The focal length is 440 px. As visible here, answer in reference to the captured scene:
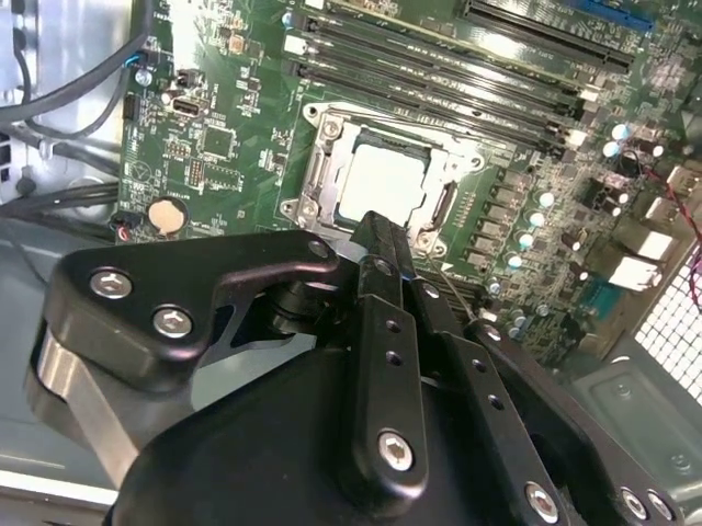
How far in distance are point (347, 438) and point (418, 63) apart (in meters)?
0.204

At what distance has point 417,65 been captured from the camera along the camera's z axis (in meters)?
0.220

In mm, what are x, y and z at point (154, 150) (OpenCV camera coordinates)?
(-109, -62, 241)

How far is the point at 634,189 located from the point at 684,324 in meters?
0.080

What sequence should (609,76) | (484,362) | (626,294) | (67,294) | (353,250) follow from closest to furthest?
(67,294), (484,362), (353,250), (609,76), (626,294)

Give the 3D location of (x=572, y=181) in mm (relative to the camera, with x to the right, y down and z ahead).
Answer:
(129, -46, 250)

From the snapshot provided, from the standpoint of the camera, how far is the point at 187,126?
0.773ft

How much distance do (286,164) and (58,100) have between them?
11.0 centimetres

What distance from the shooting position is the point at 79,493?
0.460 feet

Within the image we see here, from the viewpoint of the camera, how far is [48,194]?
0.845 feet

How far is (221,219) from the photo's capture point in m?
0.259

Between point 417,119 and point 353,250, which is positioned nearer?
point 353,250

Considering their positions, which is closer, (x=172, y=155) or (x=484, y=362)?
(x=484, y=362)

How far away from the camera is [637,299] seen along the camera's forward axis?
25.4cm

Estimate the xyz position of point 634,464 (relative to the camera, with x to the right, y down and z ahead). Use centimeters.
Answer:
(5.8, 4.2, 8.8)

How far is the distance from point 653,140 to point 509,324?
5.34 inches

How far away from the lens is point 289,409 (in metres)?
0.070

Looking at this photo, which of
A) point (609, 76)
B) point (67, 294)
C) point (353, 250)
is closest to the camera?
point (67, 294)

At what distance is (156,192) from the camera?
25.1cm

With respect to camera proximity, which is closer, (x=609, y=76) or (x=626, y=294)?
(x=609, y=76)

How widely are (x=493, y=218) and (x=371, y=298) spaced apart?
180mm

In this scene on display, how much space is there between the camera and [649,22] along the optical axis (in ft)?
0.675

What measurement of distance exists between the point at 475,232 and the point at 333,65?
0.126 m
